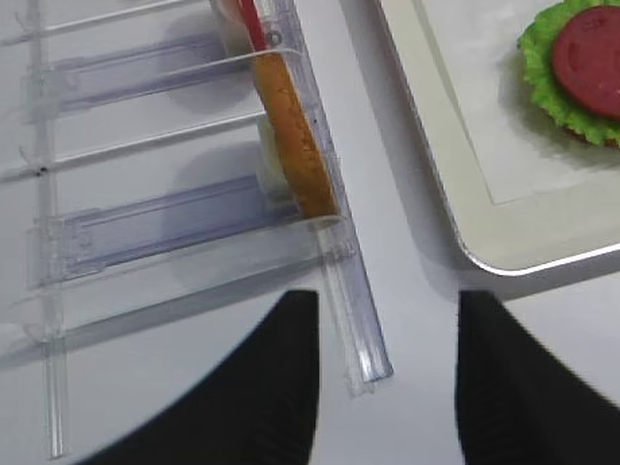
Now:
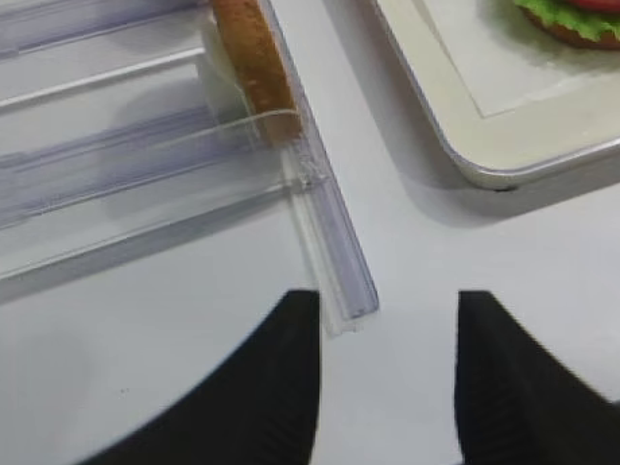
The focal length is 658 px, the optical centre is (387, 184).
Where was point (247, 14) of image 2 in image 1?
[302, 146]
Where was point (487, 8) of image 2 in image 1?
[508, 93]
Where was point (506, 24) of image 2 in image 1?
[523, 112]
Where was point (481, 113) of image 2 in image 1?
[493, 201]
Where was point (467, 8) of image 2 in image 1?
[489, 92]
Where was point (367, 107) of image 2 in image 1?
[394, 184]
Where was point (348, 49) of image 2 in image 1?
[381, 124]
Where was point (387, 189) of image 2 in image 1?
[407, 266]
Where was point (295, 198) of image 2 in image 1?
[329, 268]
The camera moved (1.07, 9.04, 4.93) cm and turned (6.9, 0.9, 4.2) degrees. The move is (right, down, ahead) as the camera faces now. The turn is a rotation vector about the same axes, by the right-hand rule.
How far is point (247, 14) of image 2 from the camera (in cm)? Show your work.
Match in image 1: (302, 146)
Lens distortion: small
With the camera's turn undone = (302, 146) rotated by (-6.9, -0.9, -4.2) degrees = (292, 232)
Parallax in y = 232 - 14 = 218 px
Pixels from centre = 232 - 184 = 48 px
Depth = (focal length * move down - pixels from centre * move ahead) / parallax = (658 * 9.04 - 48 * 4.93) / 218 = (5948.32 - 236.64) / 218 = 5711.68 / 218 = 26.2 cm
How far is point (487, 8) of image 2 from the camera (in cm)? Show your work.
Match in image 1: (508, 93)
Lens distortion: small
With the camera's turn undone = (508, 93) rotated by (-6.9, -0.9, -4.2) degrees = (492, 165)
Parallax in y = 165 - 8 = 157 px
Pixels from centre = 165 - 184 = -19 px
Depth = (focal length * move down - pixels from centre * move ahead) / parallax = (658 * 9.04 - (-19) * 4.93) / 157 = (5948.32 - (-93.67)) / 157 = 6041.99 / 157 = 38.5 cm
